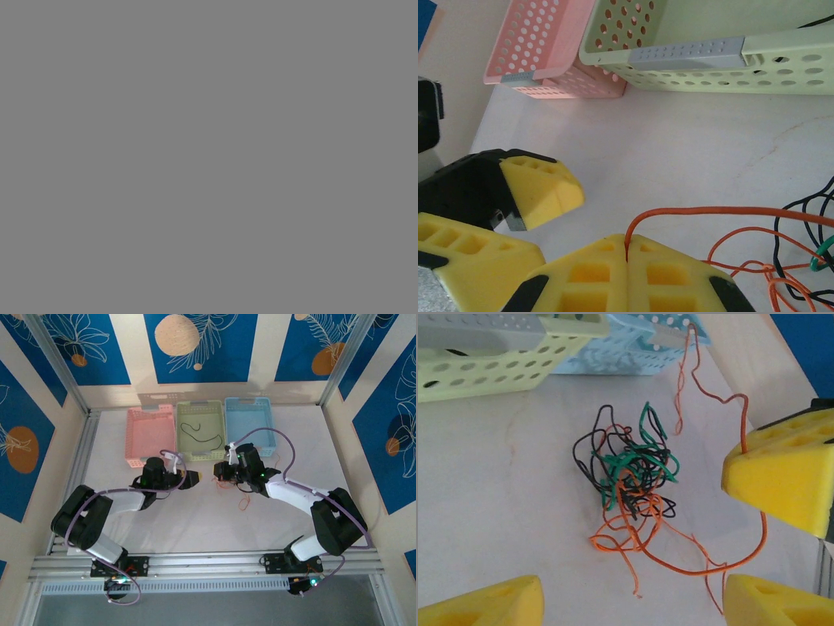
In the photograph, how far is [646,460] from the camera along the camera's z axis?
0.843 feet

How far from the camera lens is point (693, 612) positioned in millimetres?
268

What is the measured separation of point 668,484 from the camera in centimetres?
32.7

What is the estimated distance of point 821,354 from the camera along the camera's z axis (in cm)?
57.1

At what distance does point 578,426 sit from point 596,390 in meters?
0.060

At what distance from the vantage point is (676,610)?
254 mm

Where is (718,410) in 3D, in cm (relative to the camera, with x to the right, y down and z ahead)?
(15.8, -10.3, 53.6)

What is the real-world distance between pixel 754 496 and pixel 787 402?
23.05 inches

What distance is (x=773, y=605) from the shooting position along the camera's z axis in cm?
7.0

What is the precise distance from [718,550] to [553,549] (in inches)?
8.11

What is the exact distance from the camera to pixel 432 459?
173mm

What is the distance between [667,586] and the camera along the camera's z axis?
10.19 inches

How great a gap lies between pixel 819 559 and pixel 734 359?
429mm

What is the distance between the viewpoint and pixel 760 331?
61.6 cm

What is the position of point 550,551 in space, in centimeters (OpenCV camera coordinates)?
(-4.8, 5.2, 19.8)

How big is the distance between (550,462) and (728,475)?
0.144m

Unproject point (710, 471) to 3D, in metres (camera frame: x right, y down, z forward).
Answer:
(0.111, 0.003, 0.412)

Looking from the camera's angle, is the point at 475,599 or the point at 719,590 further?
the point at 719,590

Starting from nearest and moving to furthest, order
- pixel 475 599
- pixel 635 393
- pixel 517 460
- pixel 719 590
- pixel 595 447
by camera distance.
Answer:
pixel 475 599, pixel 517 460, pixel 595 447, pixel 719 590, pixel 635 393

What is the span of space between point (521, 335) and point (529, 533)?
113mm

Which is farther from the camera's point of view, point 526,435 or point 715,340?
point 715,340

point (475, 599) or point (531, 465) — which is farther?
point (531, 465)

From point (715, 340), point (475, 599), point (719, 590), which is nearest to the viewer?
point (475, 599)
